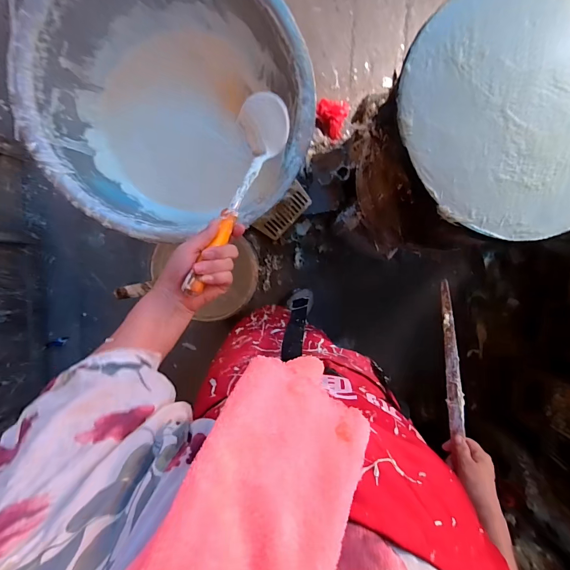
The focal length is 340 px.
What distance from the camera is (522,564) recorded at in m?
0.774

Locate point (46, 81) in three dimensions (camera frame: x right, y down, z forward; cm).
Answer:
(-42.4, -36.5, 69.8)

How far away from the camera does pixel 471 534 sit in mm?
249

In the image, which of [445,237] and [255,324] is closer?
[445,237]

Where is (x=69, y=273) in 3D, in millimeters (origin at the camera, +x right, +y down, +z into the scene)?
(-803, -35, 1405)

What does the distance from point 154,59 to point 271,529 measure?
2.994 ft

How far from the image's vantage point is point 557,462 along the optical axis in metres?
0.907

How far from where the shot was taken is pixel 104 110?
2.666 ft

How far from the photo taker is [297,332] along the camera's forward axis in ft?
1.720

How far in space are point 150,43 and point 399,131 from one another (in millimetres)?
586

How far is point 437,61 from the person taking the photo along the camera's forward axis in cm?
48.8

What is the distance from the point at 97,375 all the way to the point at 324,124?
3.935ft

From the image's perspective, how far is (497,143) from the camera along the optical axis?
1.567ft

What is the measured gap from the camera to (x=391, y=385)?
1432 millimetres

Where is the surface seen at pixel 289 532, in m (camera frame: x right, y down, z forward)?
(0.003, 0.123, 0.164)

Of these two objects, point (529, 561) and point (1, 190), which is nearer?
point (529, 561)

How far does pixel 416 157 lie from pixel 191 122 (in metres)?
0.612

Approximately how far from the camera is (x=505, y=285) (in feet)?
4.227

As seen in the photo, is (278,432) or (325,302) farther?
(325,302)

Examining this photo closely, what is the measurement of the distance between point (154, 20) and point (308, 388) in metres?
0.830

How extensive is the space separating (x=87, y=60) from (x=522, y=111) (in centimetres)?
79.5

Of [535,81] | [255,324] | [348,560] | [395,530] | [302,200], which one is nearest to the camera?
[348,560]

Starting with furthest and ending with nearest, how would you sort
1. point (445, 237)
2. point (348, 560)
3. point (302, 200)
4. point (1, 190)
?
point (1, 190)
point (302, 200)
point (445, 237)
point (348, 560)
